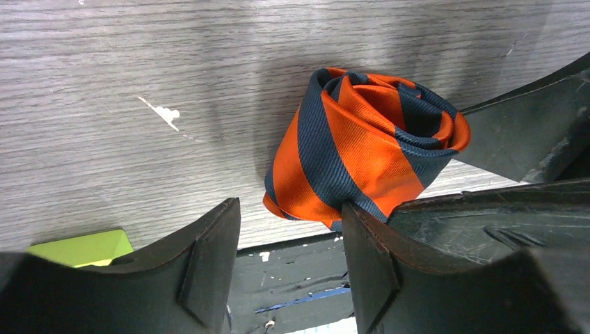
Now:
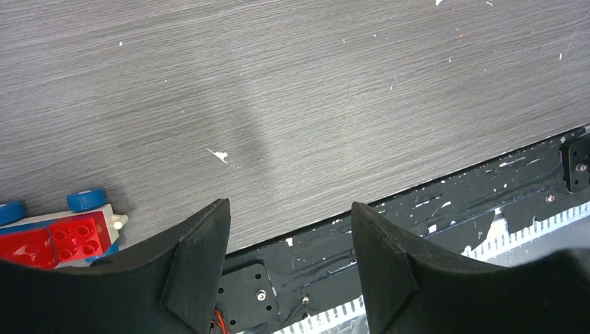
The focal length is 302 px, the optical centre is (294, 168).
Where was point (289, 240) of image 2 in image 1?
[265, 254]
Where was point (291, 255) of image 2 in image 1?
[262, 271]
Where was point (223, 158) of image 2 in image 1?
[171, 121]
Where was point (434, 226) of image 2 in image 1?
hidden
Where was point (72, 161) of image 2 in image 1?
out of view
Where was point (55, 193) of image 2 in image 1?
out of view
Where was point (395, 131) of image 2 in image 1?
hidden
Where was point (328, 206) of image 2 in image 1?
hidden
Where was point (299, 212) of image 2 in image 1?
[289, 221]
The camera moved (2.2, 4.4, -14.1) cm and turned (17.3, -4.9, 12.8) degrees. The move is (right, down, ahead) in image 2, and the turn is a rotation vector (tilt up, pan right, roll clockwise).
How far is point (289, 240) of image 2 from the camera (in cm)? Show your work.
In image 1: (265, 254)
Lens distortion: small
With the camera's turn undone = (265, 254) rotated by (-17.3, 4.9, -12.8) degrees = (322, 367)
Shift in y = 367 - 240 = 127 px
Pixels from centre = 367 - 168 = 199 px
Depth = (focal length · move down - pixels from centre · move ahead) / shift = (302 · 4.4 - 199 · (-14.1)) / 127 = (1328.8 - (-2805.9)) / 127 = 4134.7 / 127 = 32.6 cm
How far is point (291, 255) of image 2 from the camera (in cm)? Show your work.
In image 1: (262, 271)
Lens distortion: small
With the camera's turn undone = (262, 271) rotated by (-17.3, 4.9, -12.8) degrees = (324, 390)
Shift in y = 390 - 255 = 135 px
Pixels from centre = 390 - 168 = 222 px
Depth = (focal length · move down - pixels from centre · move ahead) / shift = (302 · 4.4 - 222 · (-14.1)) / 135 = (1328.8 - (-3130.2)) / 135 = 4459 / 135 = 33.0 cm
